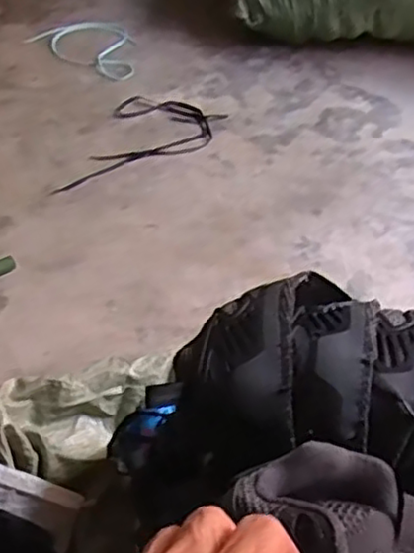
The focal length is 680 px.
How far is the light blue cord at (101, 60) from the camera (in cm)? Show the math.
Edge pixels: (31, 36), (132, 76)
Physical size: about 24.0 cm
Size in the image = sqrt((132 - 31)^2 + (76 - 36)^2) = 109 px
Depth = focal length * physical size / size in the image = 680 * 24.0 / 109 = 149.7 cm
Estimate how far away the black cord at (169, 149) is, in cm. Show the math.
Edge pixels: (52, 193), (210, 142)
Physical size: about 31.6 cm
Size in the image = sqrt((210 - 52)^2 + (193 - 142)^2) = 166 px
Depth = focal length * physical size / size in the image = 680 * 31.6 / 166 = 129.4 cm
